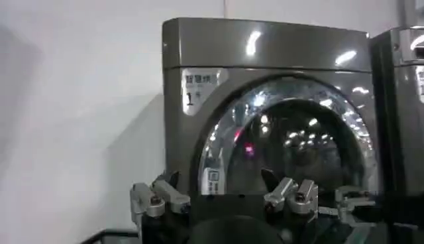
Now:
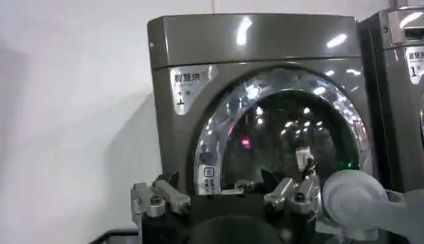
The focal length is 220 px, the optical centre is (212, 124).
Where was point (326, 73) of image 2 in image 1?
[336, 85]
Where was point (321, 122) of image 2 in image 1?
[327, 135]
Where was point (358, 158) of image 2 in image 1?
[363, 175]
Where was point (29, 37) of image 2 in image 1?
[43, 32]
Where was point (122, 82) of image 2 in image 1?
[129, 82]
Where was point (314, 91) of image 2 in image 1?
[322, 102]
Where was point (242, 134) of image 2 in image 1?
[247, 141]
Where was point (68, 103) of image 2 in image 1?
[75, 99]
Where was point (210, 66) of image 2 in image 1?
[221, 70]
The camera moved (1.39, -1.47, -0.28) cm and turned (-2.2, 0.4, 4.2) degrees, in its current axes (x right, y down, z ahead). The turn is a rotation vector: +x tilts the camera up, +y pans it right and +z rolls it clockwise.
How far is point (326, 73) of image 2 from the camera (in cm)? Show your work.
Same point in image 1: (336, 85)
Lens distortion: small
With the camera's turn undone = (336, 85) rotated by (2.2, -0.4, -4.2) degrees = (332, 67)
Shift in x = 332 - 326 = 6 px, too small to triangulate
Depth by eye ~ 67.0 cm
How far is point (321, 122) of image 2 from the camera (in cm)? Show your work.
Same point in image 1: (327, 135)
Lens distortion: small
With the camera's turn undone = (327, 135) rotated by (2.2, -0.4, -4.2) degrees = (325, 118)
Shift in x = 325 - 321 = 4 px, too small to triangulate
Depth by eye ~ 68.6 cm
